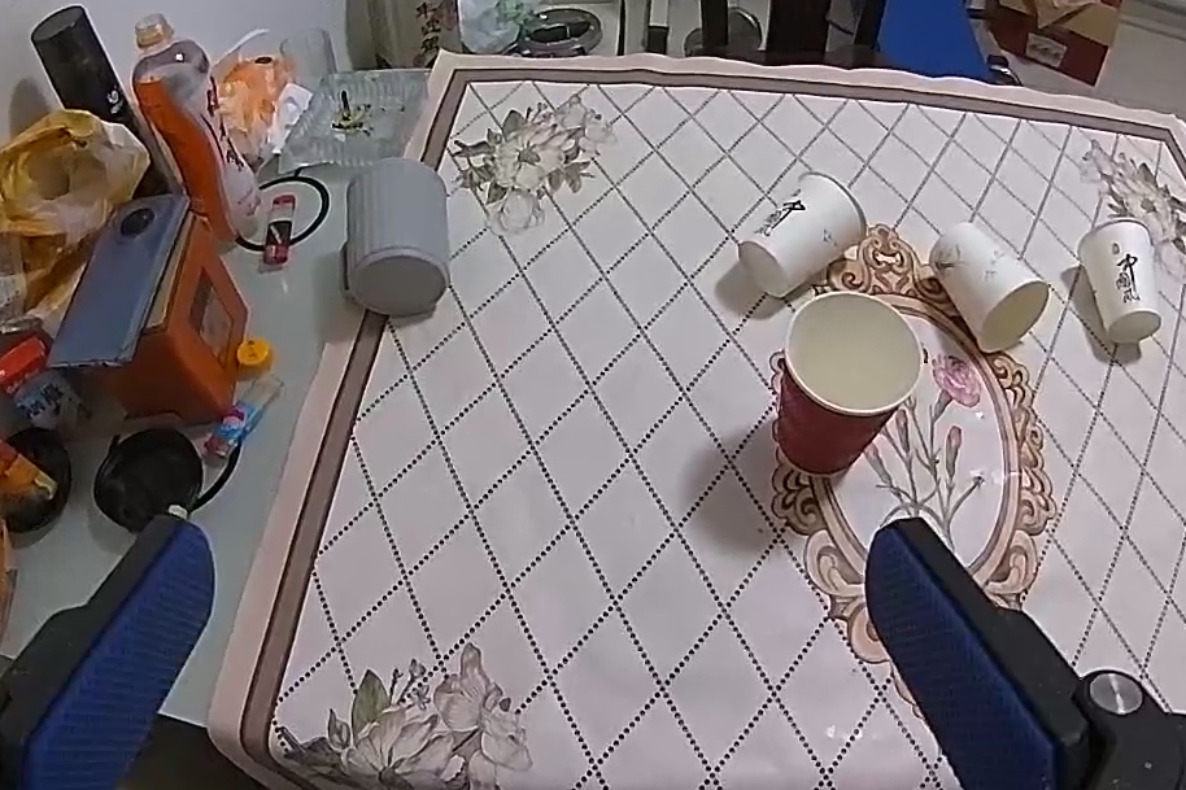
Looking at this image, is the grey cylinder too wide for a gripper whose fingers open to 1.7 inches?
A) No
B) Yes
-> B) Yes
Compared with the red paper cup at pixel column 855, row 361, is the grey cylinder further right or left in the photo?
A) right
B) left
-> B) left
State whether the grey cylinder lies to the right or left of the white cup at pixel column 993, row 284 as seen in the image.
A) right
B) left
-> B) left
